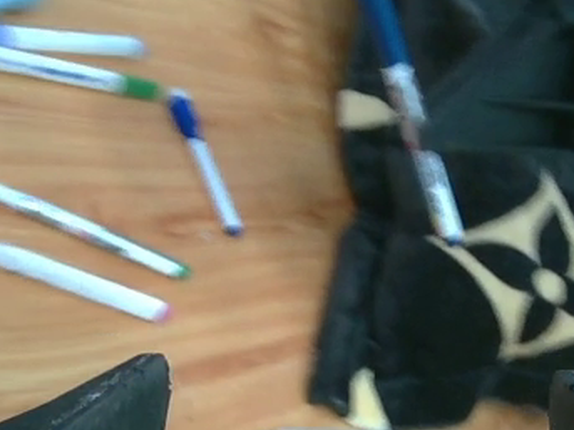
[request] From the camera, how far is the spot at (116, 397) in centimetres? Leave out the unit.
[reply] 11.9
[request] Tell me the distance between the spot at (25, 51) and the spot at (12, 144). Measure in centimetres. Leave out the unit.
[reply] 6.8
[request] Tell me the depth offset from the spot at (12, 144) to the spot at (399, 312). Measure in centimetres. Leave out the unit.
[reply] 6.5
[request] What depth would a depth sensor at the camera report for the spot at (456, 29) in centimetres? Leave out the unit.
[reply] 53.2
[request] How far off is the spot at (42, 107) from the spot at (399, 312) in centimetres? Leave out the unit.
[reply] 25.4
[request] Distance of the spot at (42, 107) from the lens in centimetres? Leave out the unit.
[reply] 40.3
